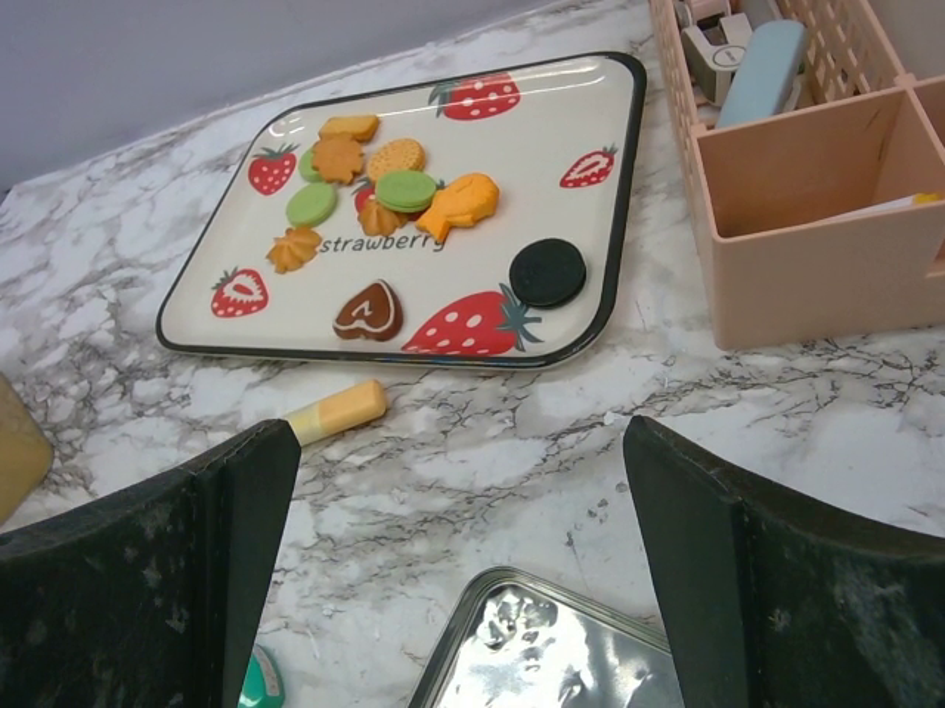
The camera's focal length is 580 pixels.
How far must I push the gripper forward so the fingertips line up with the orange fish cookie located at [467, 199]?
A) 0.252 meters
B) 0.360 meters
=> A)
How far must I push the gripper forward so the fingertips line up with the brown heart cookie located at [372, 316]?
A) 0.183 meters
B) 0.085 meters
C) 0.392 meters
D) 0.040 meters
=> A)
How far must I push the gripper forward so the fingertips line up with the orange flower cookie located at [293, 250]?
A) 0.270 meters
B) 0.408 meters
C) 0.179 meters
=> A)
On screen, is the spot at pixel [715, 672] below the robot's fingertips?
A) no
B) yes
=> B)
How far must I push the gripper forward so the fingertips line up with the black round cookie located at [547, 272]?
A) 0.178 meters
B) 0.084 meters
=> A)
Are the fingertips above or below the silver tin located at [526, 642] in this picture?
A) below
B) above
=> B)
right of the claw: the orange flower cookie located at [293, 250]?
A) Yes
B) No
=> B)
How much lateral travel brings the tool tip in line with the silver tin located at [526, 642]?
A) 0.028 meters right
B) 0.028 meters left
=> A)
